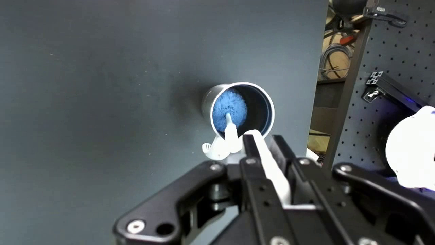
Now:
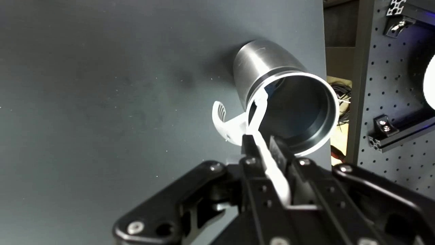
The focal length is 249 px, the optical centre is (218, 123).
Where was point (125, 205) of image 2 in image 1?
[112, 171]
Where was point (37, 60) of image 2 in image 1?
[97, 30]
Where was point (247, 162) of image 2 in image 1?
on the gripper
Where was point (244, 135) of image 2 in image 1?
moved
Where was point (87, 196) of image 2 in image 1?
[84, 152]
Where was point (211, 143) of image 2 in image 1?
[204, 140]
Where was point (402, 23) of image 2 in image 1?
[376, 92]
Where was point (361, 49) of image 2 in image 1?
[343, 105]
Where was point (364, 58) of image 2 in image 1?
[343, 112]
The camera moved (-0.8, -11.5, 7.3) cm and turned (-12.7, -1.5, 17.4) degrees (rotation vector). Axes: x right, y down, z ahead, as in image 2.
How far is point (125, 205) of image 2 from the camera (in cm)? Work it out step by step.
Match in image 1: (112, 171)
Lens distortion: small
With the camera's turn undone = (112, 171) rotated by (12.7, 1.5, -17.4) degrees = (133, 143)
Parallax in y = 143 − 205 = -62 px
Pixels from centre = 143 − 123 = 20 px
Depth = (focal length × move down − pixels from centre × move ahead) ÷ parallax = (249 × (-11.5) − 20 × 7.3) ÷ (-62) = (-2863.5 − 146) ÷ (-62) = -3009.5 ÷ (-62) = 48.5 cm
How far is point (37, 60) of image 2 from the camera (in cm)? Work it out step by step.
Match in image 1: (97, 30)
Lens distortion: small
With the camera's turn undone = (97, 30) rotated by (12.7, 1.5, -17.4) degrees = (61, 9)
Parallax in y = 9 − 60 = -51 px
Pixels from centre = 9 − 123 = -114 px
Depth = (focal length × move down − pixels from centre × move ahead) ÷ parallax = (249 × (-11.5) − (-114) × 7.3) ÷ (-51) = (-2863.5 − (-832.2)) ÷ (-51) = -2031.3 ÷ (-51) = 39.8 cm
